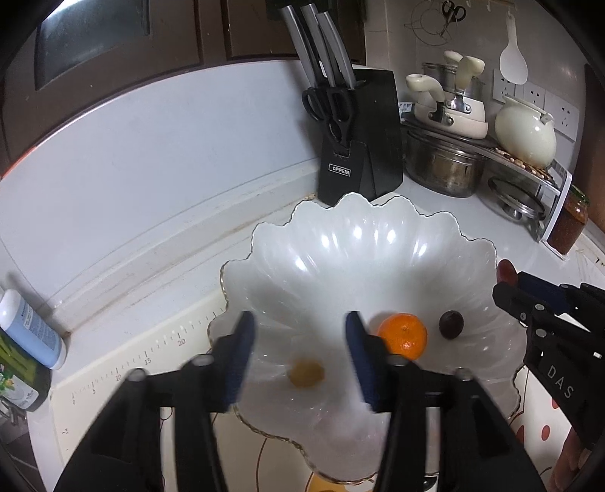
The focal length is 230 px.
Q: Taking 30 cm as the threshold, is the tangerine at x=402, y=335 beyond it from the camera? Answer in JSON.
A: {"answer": false}
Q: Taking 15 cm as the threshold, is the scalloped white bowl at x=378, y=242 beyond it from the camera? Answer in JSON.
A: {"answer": true}
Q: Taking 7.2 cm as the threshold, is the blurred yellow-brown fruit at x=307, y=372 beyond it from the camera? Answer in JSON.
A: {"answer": true}
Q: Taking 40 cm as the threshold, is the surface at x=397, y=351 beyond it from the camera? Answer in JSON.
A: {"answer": false}
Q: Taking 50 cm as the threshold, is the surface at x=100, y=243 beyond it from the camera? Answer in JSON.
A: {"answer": false}
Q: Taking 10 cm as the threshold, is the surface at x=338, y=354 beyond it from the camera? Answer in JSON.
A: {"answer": true}
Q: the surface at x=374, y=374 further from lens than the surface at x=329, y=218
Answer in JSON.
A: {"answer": false}
